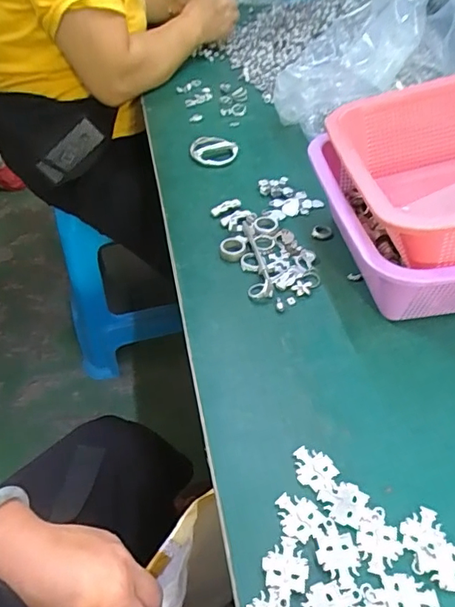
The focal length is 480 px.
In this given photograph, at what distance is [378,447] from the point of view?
0.332 metres

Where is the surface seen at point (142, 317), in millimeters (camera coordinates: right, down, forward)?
(-203, 34, 1150)

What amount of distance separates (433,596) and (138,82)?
0.740 metres

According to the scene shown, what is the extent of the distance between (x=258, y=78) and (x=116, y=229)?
1.271 ft

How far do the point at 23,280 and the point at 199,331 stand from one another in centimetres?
131.3

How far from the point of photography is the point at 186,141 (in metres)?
0.654

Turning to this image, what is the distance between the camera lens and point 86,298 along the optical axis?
3.764 feet

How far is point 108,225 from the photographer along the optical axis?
0.947 m

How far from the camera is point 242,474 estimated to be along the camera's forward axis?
0.323m

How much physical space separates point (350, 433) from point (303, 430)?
33mm

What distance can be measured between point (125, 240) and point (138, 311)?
23.4 centimetres

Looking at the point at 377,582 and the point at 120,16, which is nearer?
the point at 377,582

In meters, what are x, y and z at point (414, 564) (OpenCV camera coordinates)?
(0.109, 0.152, 0.279)

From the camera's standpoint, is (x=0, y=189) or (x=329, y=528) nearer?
(x=329, y=528)

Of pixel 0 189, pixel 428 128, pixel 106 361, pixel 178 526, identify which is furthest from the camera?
pixel 0 189

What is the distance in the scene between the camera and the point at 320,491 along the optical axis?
0.309 m

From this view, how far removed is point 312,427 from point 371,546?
8.4cm

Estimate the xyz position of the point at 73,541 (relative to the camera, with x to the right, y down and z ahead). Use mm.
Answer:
(-107, 165, 332)

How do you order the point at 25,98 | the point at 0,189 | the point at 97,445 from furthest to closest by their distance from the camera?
the point at 0,189
the point at 25,98
the point at 97,445

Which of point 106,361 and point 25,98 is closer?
point 25,98

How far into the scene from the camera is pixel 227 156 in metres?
0.611

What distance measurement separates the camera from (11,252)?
65.85 inches

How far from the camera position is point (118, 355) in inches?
48.52
